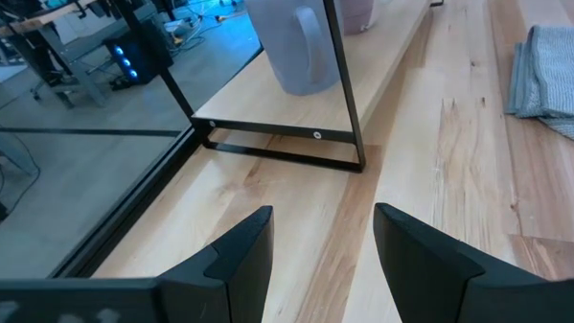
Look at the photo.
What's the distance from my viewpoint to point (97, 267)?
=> around 28.2 centimeters
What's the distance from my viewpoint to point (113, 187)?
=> around 189.5 centimeters
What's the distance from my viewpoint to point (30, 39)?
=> around 268.6 centimeters
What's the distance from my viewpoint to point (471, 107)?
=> around 30.0 centimeters
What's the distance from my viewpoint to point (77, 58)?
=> around 270.5 centimeters
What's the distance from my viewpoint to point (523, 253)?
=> around 18.8 centimeters
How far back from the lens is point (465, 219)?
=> around 21.6 centimeters
